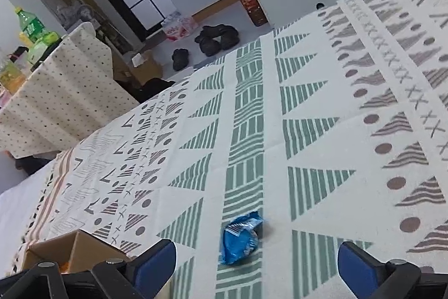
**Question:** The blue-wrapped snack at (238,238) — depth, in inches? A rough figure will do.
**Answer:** 11 inches

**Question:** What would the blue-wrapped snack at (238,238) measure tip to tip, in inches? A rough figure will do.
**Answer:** 2 inches

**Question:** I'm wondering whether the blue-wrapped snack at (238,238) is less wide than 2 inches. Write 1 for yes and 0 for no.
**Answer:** 1

